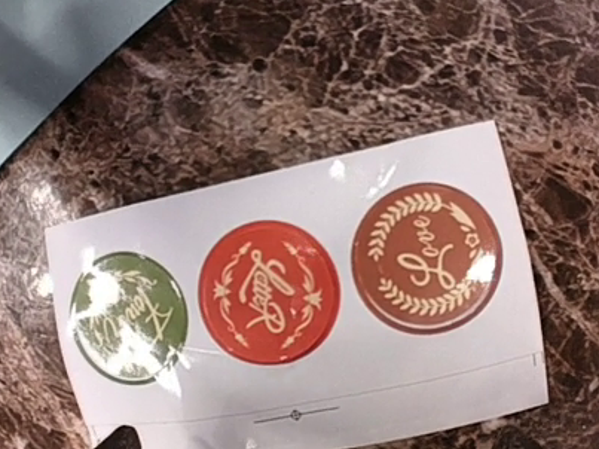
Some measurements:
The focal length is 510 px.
In standard image coordinates, is the x value of the brown sticker @ x=425, y=249 greater than half the image width?
yes

Pulling the green sticker @ x=128, y=307 to centre it in the picture: is the leading edge its left or right side?
right

If the brown sticker @ x=425, y=249 shifted slightly left in the frame, would the horizontal distance between the brown sticker @ x=425, y=249 and the round red sticker @ x=271, y=296 shrink?
yes

If the image were wrongly displayed as its mirror image, which way would one look from the green sticker @ x=128, y=307 to find the round red sticker @ x=271, y=296, right or left?
left

